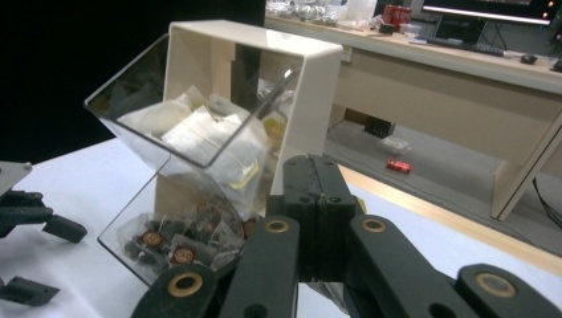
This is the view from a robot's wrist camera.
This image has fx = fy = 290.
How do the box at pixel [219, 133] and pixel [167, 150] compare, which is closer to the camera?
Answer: pixel [167, 150]
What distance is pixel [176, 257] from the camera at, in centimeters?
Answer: 25.9 centimeters
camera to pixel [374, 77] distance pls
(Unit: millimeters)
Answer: 1505 millimeters
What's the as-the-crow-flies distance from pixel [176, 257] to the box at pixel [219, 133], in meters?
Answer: 0.128 meters
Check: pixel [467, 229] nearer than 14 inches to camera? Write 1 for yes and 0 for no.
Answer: 0
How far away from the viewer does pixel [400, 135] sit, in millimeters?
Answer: 2150 millimeters
